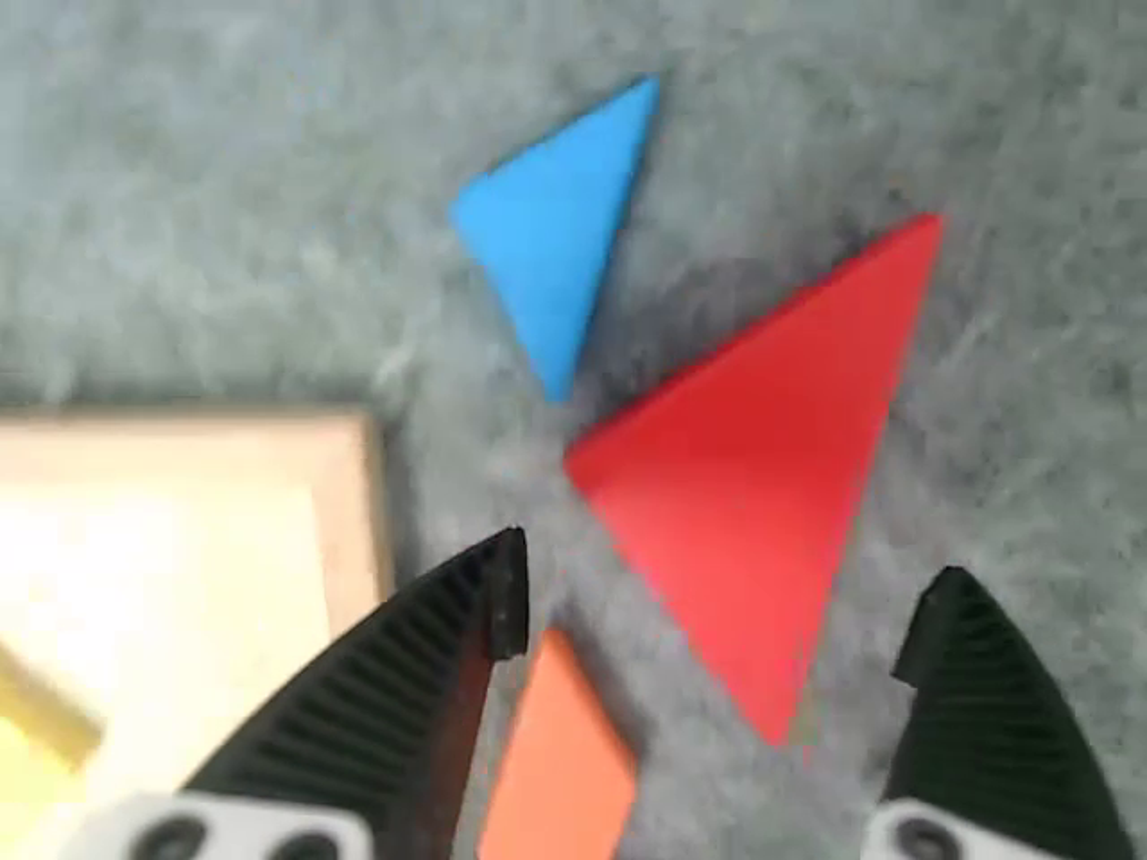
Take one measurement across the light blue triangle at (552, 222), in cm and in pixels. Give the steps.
Actual size ≈ 2.5 cm
Opposite edges: (459, 193), (613, 241)
Size in the image = sqrt((613 - 459)^2 + (241 - 193)^2) = 161 px
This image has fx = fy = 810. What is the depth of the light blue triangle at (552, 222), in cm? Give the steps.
Depth = focal length * actual size / size in the image = 810 * 2.5 / 161 = 12.6 cm
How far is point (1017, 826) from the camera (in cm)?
7.5
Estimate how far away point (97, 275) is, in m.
0.142
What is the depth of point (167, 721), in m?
0.165
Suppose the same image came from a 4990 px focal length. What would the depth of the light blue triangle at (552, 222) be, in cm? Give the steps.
Depth = focal length * actual size / size in the image = 4990 * 2.5 / 161 = 77.5 cm
